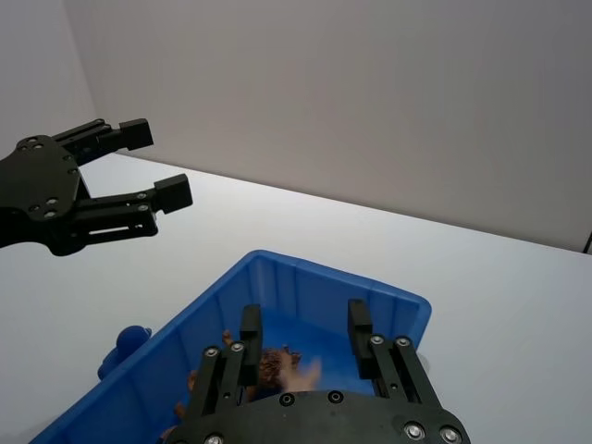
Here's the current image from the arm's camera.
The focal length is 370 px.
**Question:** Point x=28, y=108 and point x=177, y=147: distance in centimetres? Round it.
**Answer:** 29 cm.

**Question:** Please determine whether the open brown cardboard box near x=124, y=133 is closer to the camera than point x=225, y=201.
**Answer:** Not in the image.

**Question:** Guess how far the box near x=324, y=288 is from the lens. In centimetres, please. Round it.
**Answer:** 34 cm.

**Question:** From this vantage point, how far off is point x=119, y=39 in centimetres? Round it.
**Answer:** 69 cm.

